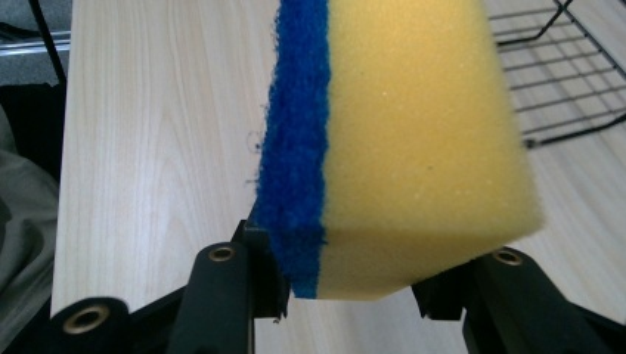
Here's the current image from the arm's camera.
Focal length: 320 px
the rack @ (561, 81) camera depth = 283 millimeters
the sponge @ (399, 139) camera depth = 45 millimeters
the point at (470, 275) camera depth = 72 millimeters
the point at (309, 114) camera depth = 45 millimeters
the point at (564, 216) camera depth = 228 millimeters
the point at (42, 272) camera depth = 283 millimeters
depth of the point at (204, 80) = 259 millimeters
